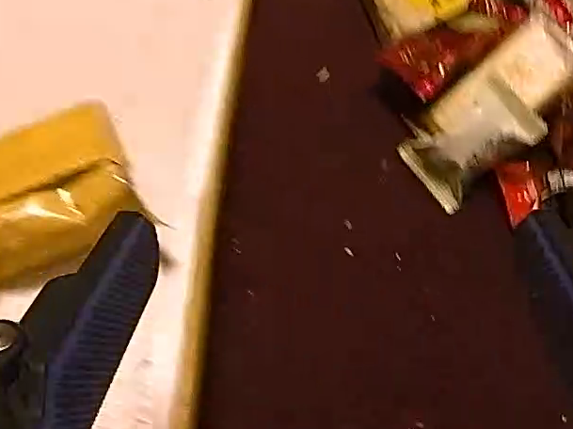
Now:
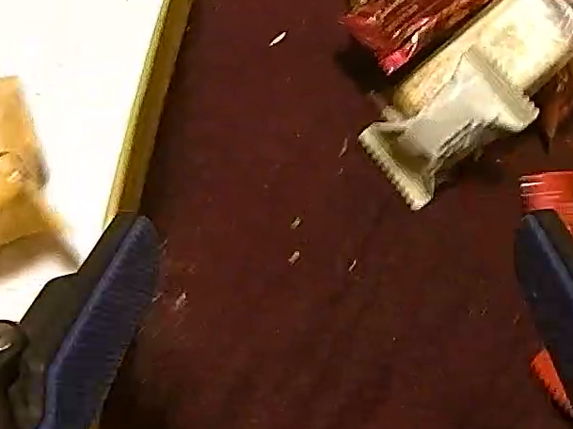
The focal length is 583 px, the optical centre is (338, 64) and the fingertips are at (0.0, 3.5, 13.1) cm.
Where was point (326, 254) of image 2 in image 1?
[372, 252]
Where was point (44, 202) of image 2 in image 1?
[144, 203]
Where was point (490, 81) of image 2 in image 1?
[506, 103]
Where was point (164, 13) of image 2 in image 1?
[226, 53]
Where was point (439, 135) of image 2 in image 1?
[466, 149]
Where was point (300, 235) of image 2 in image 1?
[350, 236]
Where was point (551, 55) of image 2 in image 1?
[556, 80]
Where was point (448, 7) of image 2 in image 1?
[467, 45]
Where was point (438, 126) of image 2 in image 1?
[464, 142]
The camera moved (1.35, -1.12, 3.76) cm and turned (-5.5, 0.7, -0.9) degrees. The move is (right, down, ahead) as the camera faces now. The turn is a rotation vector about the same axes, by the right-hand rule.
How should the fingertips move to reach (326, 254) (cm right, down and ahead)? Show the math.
In image 1: (372, 252)
Lens distortion: small
With the camera's turn undone = (372, 252) rotated by (5.5, -0.7, 0.9) degrees = (362, 192)
Parallax in y = 192 - 254 = -62 px
Pixels from centre = 192 - 64 = 128 px
Depth = (focal length * move down - pixels from centre * move ahead) / parallax = (583 * (-1.12) - 128 * 3.76) / (-62) = (-652.96 - 481.28) / (-62) = -1134.24 / (-62) = 18.3 cm
Right of the camera ~ -0.4 cm
Down from the camera ~ 6.1 cm
Offset = (right, down, depth) - fingertips = (-0.4, 6.1, 18.3) - (0.0, 3.5, 13.1) = (-0.4, 2.6, 5.2) cm
Between the fingers? no
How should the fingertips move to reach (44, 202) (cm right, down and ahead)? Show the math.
In image 1: (144, 203)
Lens distortion: too large to triangulate
Estimated depth ~ 14.4 cm
Right of the camera ~ -8.2 cm
Down from the camera ~ 3.8 cm
Offset = (right, down, depth) - fingertips = (-8.2, 3.8, 14.4) - (0.0, 3.5, 13.1) = (-8.2, 0.3, 1.3) cm
Between the fingers? no
